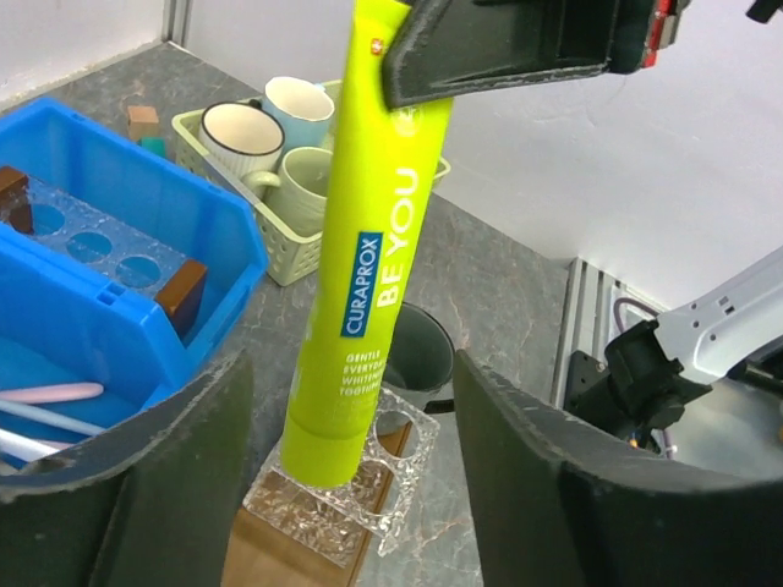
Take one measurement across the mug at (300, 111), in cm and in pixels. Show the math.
Physical span ≈ 9.1 cm
Edge pixels: (284, 77), (318, 146)
Span in pixels = √((318 − 284)² + (146 − 77)²) = 77 px
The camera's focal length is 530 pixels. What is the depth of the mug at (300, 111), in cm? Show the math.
Distance from the camera = focal length × physical span ÷ span in pixels = 530 × 9.1 ÷ 77 = 62.6 cm
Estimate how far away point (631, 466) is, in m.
0.069
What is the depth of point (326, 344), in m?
0.160
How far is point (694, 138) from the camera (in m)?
0.664
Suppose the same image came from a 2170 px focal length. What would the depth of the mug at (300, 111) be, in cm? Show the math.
Distance from the camera = focal length × physical span ÷ span in pixels = 2170 × 9.1 ÷ 77 = 256.5 cm
